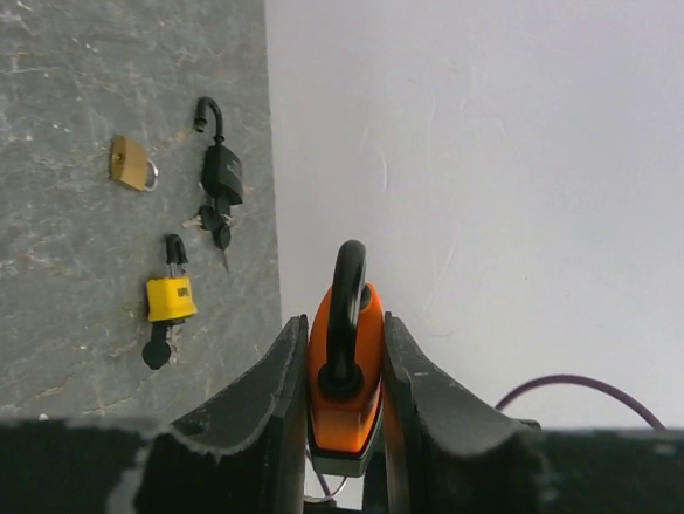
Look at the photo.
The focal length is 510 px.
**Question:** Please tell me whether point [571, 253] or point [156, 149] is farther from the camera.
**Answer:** point [571, 253]

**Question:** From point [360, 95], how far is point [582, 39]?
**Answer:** 32.9 centimeters

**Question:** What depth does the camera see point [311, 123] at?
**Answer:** 80.0 centimeters

